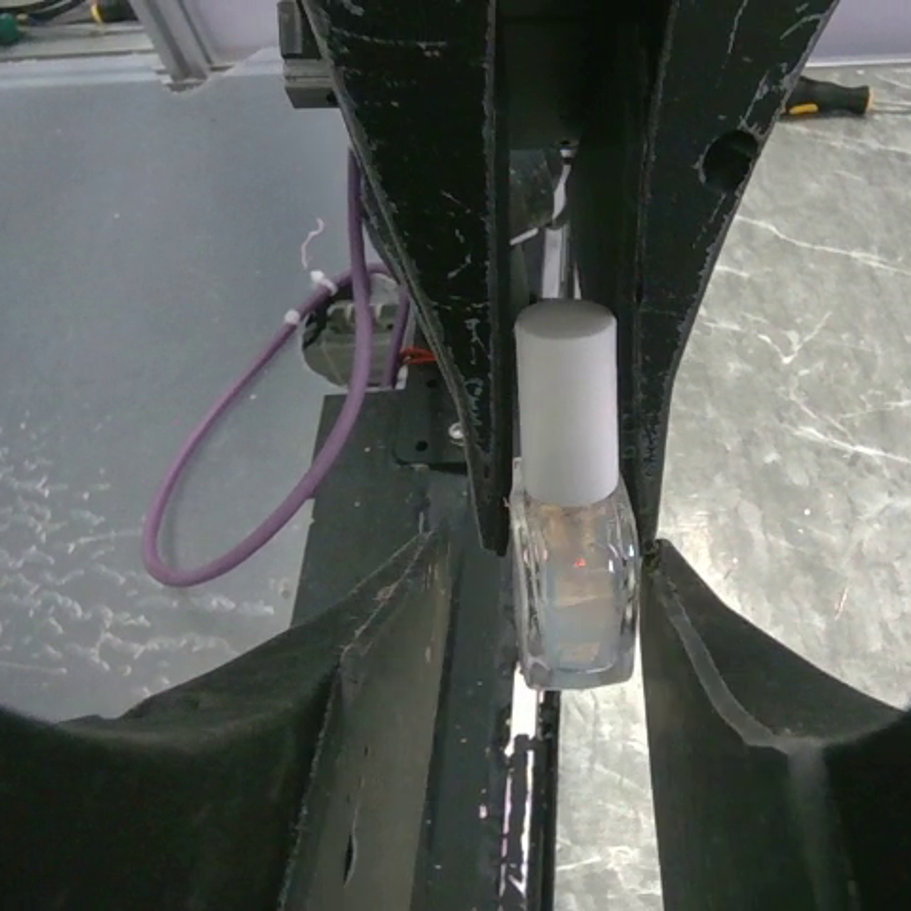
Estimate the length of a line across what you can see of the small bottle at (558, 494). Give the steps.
Physical size ≈ 1.9 cm
Endpoints: (511, 497), (625, 491)
Apparent size = sqrt((625 - 511)^2 + (497 - 491)^2) = 114 px
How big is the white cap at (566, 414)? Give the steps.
Physical size ≈ 3.3 cm
Endpoints: (565, 300), (568, 505)
Apparent size = sqrt((568 - 565)^2 + (505 - 300)^2) = 205 px
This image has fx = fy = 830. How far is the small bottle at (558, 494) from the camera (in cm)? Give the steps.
Depth = focal length * physical size / apparent size = 830 * 1.9 / 114 = 13.8 cm
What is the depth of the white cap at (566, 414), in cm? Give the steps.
Depth = focal length * physical size / apparent size = 830 * 3.3 / 205 = 13.4 cm
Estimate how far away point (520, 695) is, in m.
0.364
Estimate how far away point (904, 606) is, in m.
0.372
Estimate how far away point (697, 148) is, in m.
0.108
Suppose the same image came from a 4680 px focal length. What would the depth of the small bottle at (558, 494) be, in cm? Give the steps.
Depth = focal length * physical size / apparent size = 4680 * 1.9 / 114 = 78.0 cm
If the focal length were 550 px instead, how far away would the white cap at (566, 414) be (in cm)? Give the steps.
Depth = focal length * physical size / apparent size = 550 * 3.3 / 205 = 8.9 cm
